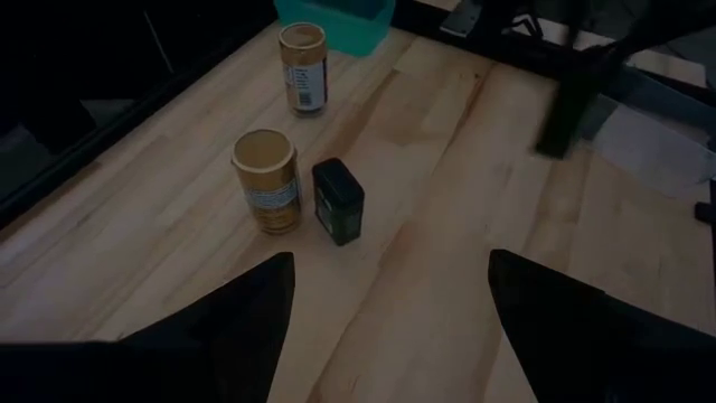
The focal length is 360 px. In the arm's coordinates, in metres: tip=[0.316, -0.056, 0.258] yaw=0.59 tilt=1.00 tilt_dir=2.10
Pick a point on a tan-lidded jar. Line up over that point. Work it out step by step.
Tan-lidded jar: pixel (264, 150)
Where the gripper would land: below the picture
Offset right in the picture ~ -0.087 m
Offset up in the picture ~ 0.194 m
Picture right, in the arm's axes = (cos(yaw), sin(yaw)) = (cos(0.59), sin(0.59)) = (0.831, 0.556)
Picture up, in the arm's axes = (-sin(yaw), cos(yaw)) = (-0.556, 0.831)
Move = offset right * picture right + offset up * picture up = -0.087 * (0.831, 0.556) + 0.194 * (-0.556, 0.831) = (-0.180, 0.113) m
New position = tip + move = (0.316, -0.056) + (-0.180, 0.113) = (0.136, 0.057) m
Distance to move = sqrt((-0.180)**2 + 0.113**2) = 0.213 m
Already lined up (within 0.02 m)? 0.213 >= 0.02, so no
